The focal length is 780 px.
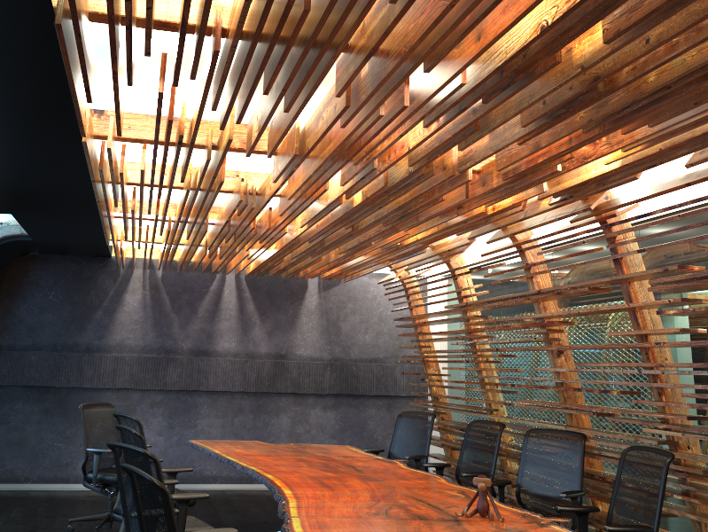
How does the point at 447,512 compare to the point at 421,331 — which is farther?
the point at 421,331

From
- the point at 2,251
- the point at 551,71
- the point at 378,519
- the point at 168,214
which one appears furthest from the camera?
the point at 2,251

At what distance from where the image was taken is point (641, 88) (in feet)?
11.6

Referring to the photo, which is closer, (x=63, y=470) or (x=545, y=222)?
(x=545, y=222)

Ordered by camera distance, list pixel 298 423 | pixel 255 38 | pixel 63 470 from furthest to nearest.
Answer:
pixel 298 423 → pixel 63 470 → pixel 255 38

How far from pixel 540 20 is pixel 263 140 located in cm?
275

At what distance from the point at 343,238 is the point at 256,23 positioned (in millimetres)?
5027

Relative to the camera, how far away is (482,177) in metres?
5.67

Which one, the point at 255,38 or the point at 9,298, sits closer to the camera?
the point at 255,38

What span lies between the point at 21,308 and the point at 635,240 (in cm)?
833

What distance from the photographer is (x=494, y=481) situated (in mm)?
6665

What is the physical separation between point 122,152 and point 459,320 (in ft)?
15.2

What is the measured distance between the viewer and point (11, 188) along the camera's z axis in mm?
6398

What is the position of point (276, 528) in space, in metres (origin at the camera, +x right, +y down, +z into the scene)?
(-0.83, 2.74, 8.66)

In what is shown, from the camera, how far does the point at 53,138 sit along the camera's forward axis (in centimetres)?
488

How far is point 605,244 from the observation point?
8115 millimetres

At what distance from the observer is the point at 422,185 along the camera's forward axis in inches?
224

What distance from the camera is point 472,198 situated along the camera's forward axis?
19.1ft

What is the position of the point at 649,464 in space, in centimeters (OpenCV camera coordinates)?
(189, 125, 528)

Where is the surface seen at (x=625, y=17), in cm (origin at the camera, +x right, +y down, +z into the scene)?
(101, -92, 282)

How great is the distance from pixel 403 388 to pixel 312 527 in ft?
24.6

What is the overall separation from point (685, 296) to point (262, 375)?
622cm

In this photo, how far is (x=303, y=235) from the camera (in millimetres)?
8071
